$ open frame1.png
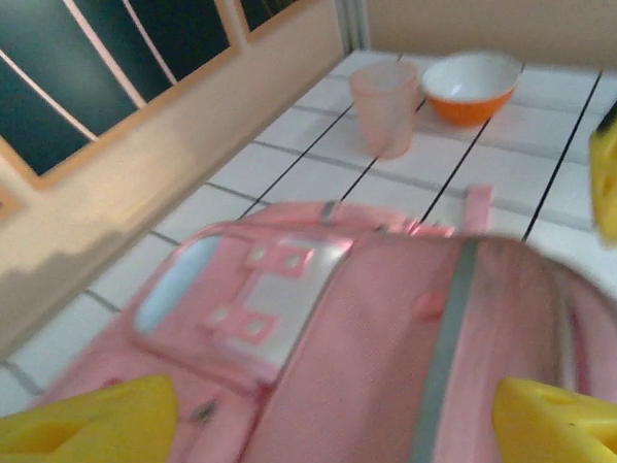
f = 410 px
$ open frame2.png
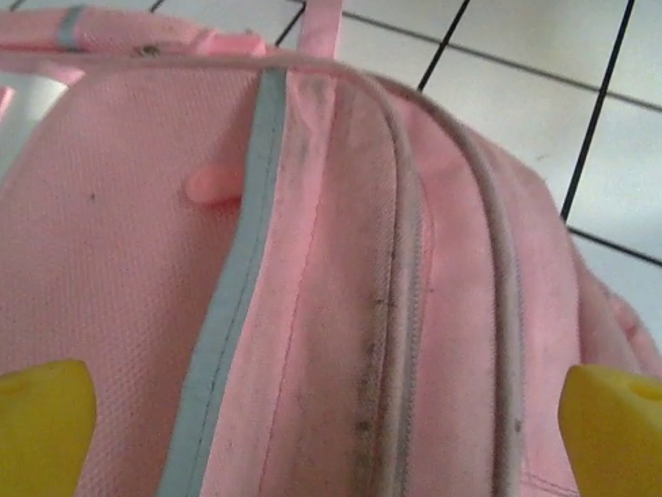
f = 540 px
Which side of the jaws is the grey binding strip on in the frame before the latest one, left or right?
Right
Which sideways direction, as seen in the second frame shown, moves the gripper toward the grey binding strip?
Left
